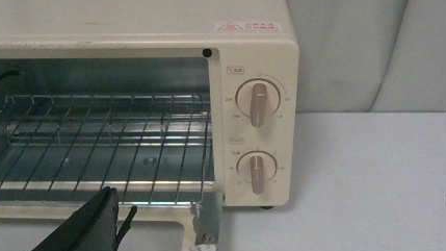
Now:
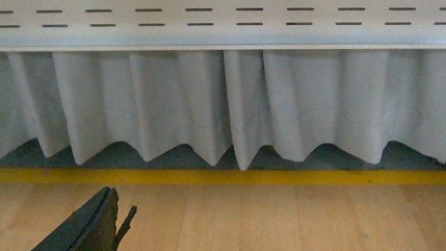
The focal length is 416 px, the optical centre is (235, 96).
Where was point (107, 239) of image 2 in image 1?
on the gripper
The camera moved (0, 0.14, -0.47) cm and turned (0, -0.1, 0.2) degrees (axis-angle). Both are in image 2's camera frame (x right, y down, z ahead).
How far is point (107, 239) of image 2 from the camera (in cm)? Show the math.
Match in image 1: it moves with the camera, so can't triangulate
Depth: about 9.2 cm
